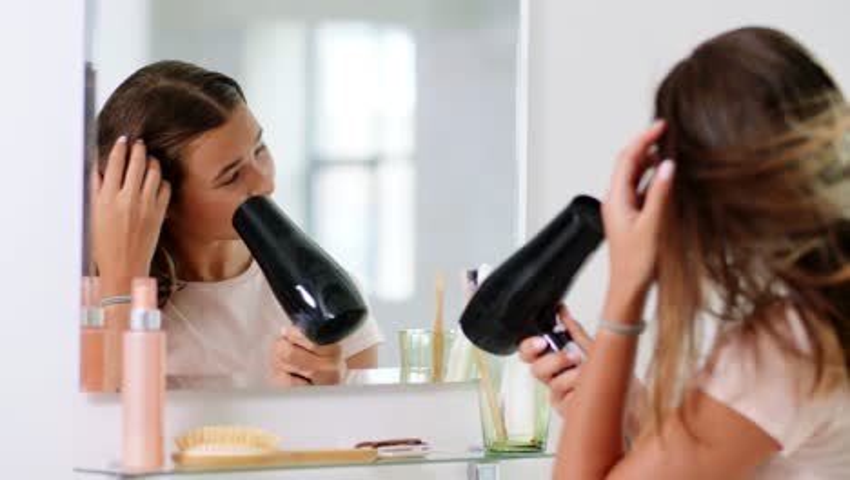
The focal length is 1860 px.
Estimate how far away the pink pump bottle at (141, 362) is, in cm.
181.9
